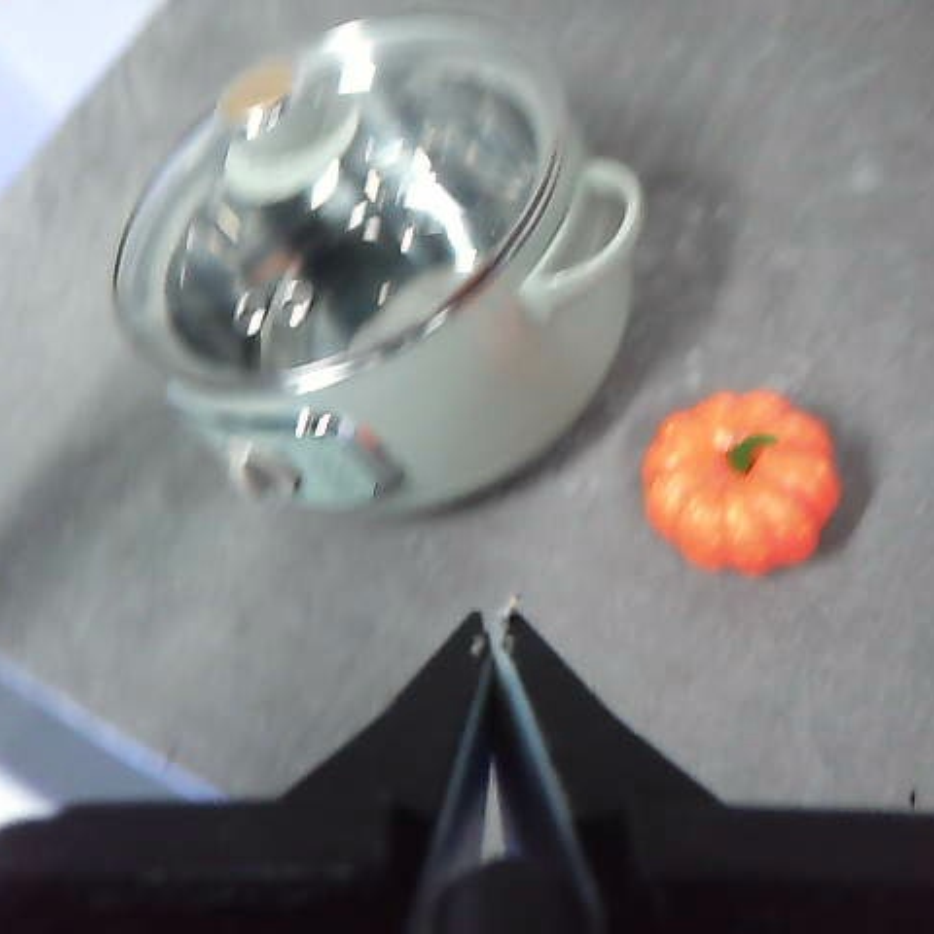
<question>how far left or right do the fingers have to go to be in line with the pot seen at (372, 267)
(1) 0.074 meters left
(2) 0.074 meters right</question>
<answer>1</answer>
<question>Right or left: which way to slide the gripper toward the lid seen at (273, 248)?
(1) right
(2) left</question>
<answer>2</answer>
<question>What forward advance puts the fingertips level with the orange pumpkin seen at (740, 475)?
(1) 0.220 meters
(2) 0.395 meters
(3) 0.123 meters</question>
<answer>1</answer>
<question>To get my fingers lined up with the orange pumpkin seen at (740, 475), which way and how far do I move sideways?
(1) 0.102 meters left
(2) 0.102 meters right</question>
<answer>2</answer>
<question>How much more must the gripper move forward for its fingers to be level with the lid seen at (273, 248)?
(1) 0.270 meters
(2) 0.176 meters
(3) 0.416 meters</question>
<answer>3</answer>
<question>Advance the TCP 0.3 meters along its approach direction: would it remain short of the pot seen at (372, 267)?
(1) No
(2) Yes</question>
<answer>2</answer>
